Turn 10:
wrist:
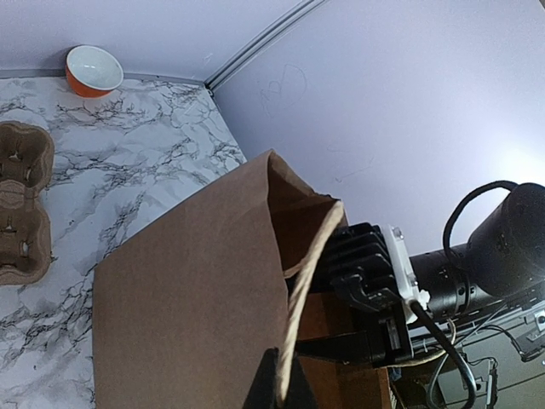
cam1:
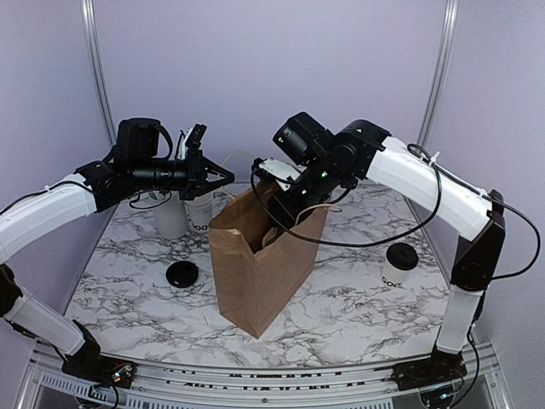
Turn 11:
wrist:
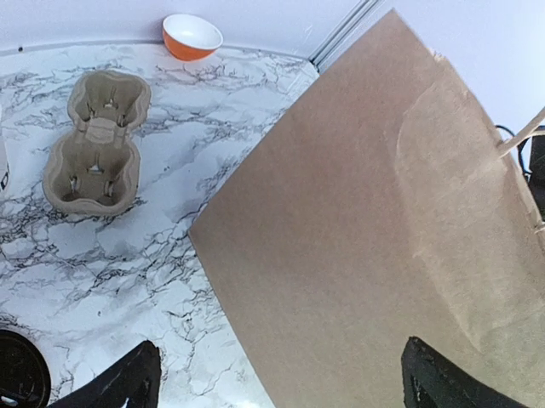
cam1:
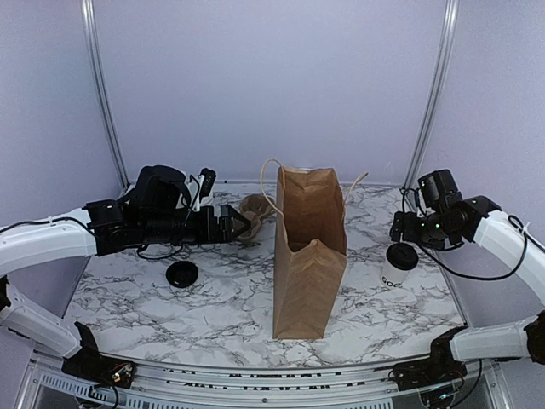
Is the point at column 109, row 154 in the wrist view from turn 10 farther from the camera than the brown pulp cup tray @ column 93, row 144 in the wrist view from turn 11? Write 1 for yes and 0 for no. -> 1
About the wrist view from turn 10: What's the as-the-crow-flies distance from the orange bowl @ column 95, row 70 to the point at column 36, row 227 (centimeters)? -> 33.8 cm
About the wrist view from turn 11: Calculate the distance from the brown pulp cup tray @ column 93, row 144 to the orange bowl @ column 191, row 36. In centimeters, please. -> 33.5 cm
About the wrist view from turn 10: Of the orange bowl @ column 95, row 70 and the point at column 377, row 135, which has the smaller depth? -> the orange bowl @ column 95, row 70
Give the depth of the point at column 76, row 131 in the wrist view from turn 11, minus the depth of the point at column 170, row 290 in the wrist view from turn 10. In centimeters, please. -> 7.5 cm
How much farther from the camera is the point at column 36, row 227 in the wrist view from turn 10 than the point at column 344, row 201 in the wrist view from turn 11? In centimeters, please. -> 8.9 cm
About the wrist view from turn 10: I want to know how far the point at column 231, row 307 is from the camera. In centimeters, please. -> 14.8 cm
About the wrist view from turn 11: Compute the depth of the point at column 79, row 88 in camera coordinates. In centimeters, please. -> 28.1 cm
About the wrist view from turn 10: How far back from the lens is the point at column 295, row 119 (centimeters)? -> 76.0 cm
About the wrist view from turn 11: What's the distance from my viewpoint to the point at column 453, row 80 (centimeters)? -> 10.5 cm
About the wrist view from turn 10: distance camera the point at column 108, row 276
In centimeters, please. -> 28.2 cm
